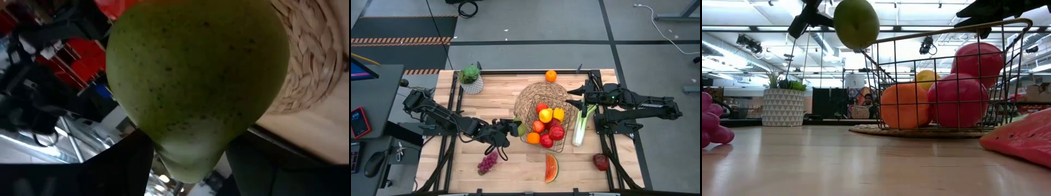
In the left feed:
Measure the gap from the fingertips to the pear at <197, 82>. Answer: Straight-line range from the fingertips to the pear at <197, 82>: 2.1 inches.
